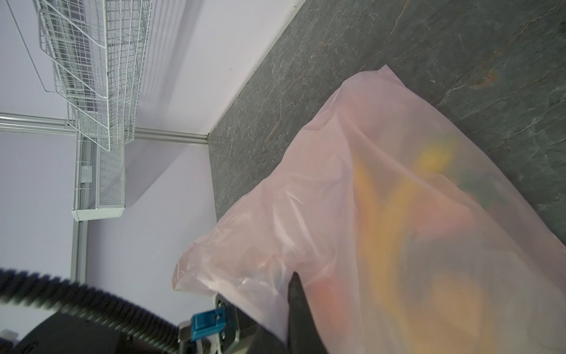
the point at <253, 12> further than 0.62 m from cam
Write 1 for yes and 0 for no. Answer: 0
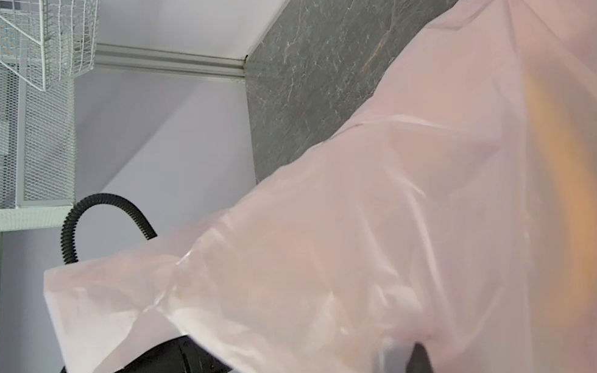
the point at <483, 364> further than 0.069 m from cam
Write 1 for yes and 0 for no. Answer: 1
